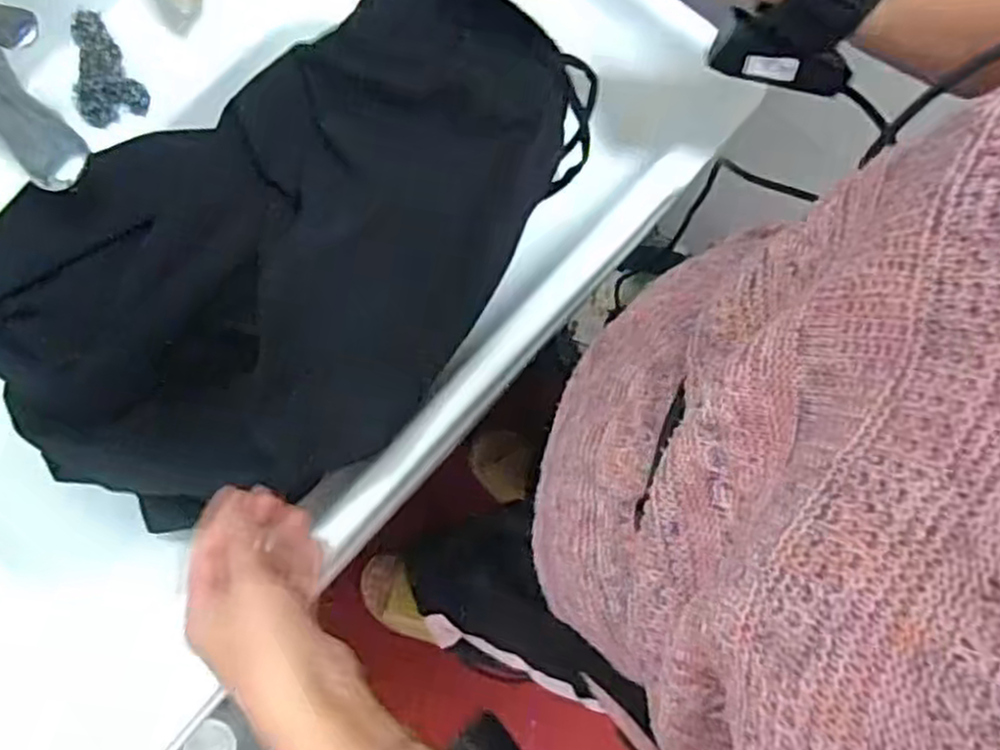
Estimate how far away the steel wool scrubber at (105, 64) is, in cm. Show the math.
Endpoints: (75, 11), (142, 116)
Actual span ≈ 9.6 cm
Span in pixels = √((142 − 75)² + (116 − 11)²) = 125 px
Focal length ≈ 750 px
Depth = focal length × actual span / span in pixels = 750 × 9.6 / 125 = 57.6 cm
